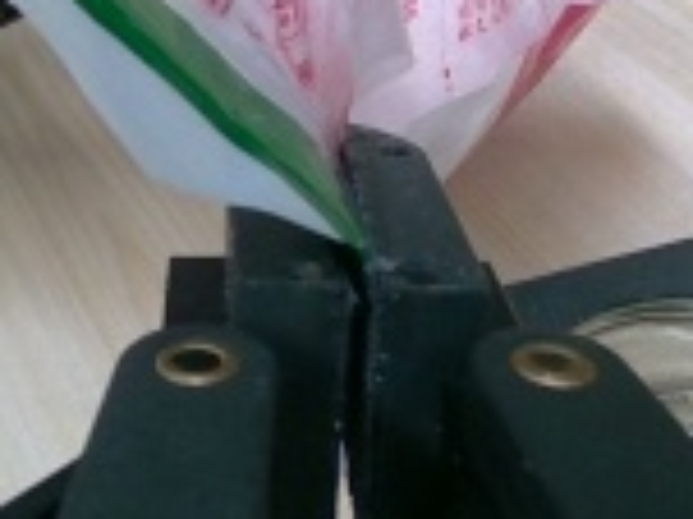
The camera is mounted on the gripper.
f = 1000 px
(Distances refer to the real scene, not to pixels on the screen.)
- I'd like to know the distance between the spot at pixel (374, 443) and the spot at pixel (516, 388). Reply in plain English.
- It comes to 1.5 cm.
- What depth does the camera see the spot at pixel (374, 443) at? Reply in plain English.
- Roughly 8.3 cm from the viewpoint.
- What's the camera depth reading for the spot at pixel (181, 337)? Reply in plain English.
- Somewhere near 7.8 cm.
